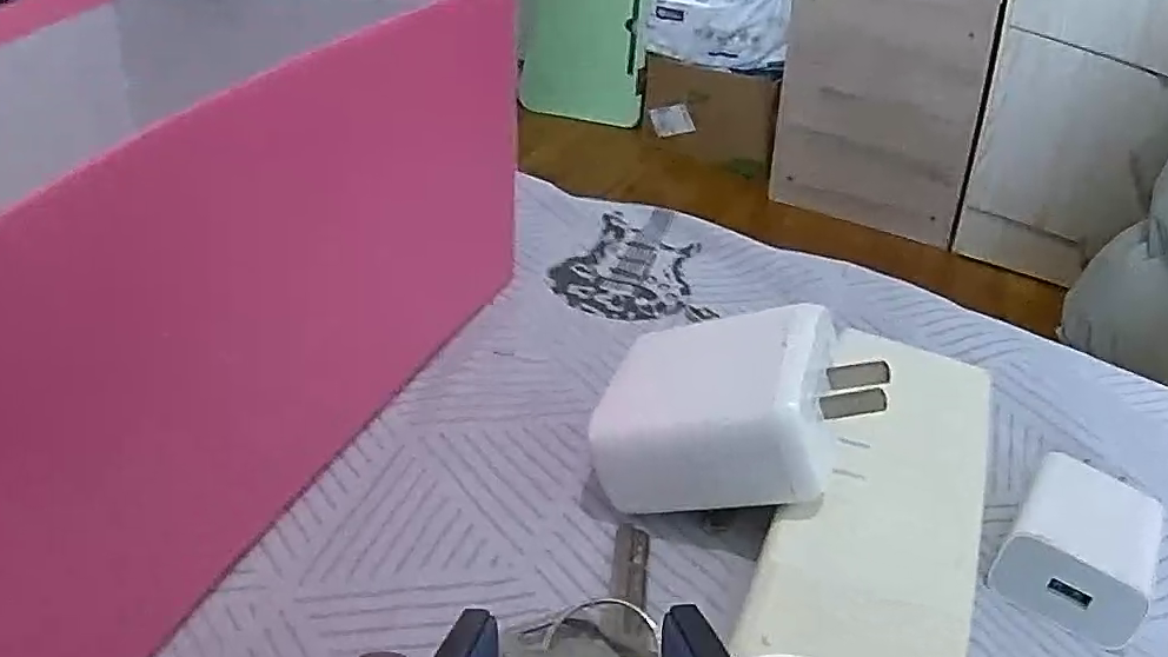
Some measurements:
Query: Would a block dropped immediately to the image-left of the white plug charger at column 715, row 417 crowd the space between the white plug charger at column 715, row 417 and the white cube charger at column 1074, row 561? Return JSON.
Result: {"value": "no"}
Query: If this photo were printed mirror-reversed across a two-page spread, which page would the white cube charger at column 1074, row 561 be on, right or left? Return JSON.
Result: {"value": "left"}
